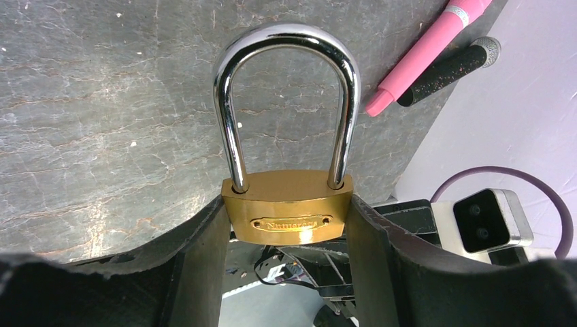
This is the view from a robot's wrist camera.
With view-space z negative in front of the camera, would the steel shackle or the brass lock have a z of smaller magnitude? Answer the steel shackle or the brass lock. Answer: the steel shackle
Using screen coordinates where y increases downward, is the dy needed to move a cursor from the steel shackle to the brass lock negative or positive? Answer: positive
